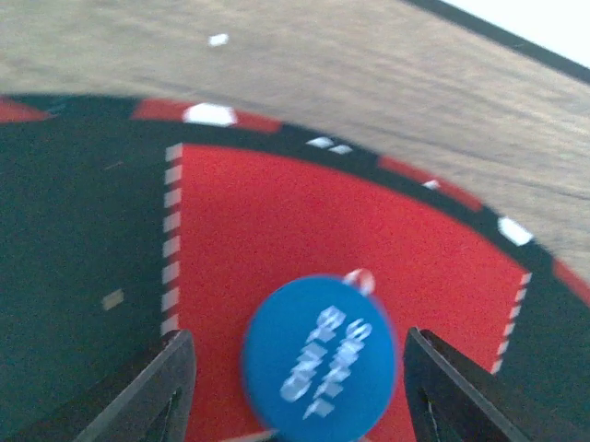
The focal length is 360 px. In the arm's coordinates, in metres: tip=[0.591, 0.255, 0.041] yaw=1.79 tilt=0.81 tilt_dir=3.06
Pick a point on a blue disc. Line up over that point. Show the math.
Blue disc: at (320, 357)
Where the gripper would land: (287, 349)
Error right in the picture ≈ 0.010 m
Error up in the picture ≈ -0.002 m
Picture right, in the arm's axes = (cos(yaw), sin(yaw)) = (cos(1.79), sin(1.79)) = (-0.217, 0.976)
Picture up, in the arm's axes = (-sin(yaw), cos(yaw)) = (-0.976, -0.217)
Move = error right × picture right + error up × picture up = 0.010 × (-0.217, 0.976) + (-0.002) × (-0.976, -0.217) = (0.000, 0.010) m
New position = tip + move = (0.591, 0.255) + (0.000, 0.010) = (0.591, 0.265) m
Distance to move = √(0.000² + 0.010²) = 0.010 m
Lined up before the move (within 0.02 m)? 0.010 < 0.02, so yes
